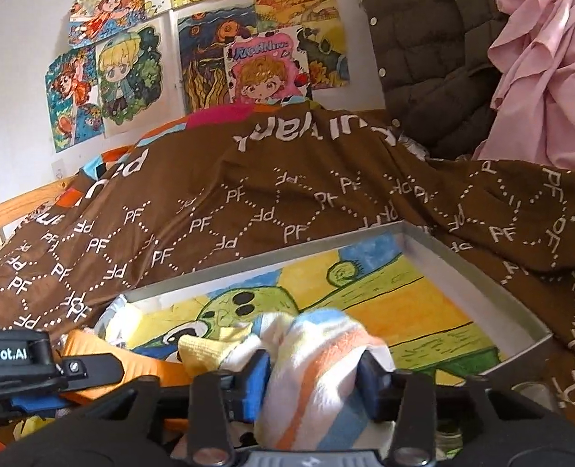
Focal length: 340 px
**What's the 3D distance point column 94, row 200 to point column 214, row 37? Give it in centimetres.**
70.7 centimetres

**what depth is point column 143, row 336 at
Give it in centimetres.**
That's 33.8 centimetres.

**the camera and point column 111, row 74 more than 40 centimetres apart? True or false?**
true

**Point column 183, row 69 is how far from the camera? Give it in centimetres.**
It's 99.9 centimetres away.

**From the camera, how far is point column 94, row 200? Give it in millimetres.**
Estimated at 567 millimetres.

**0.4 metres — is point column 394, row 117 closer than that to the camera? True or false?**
false

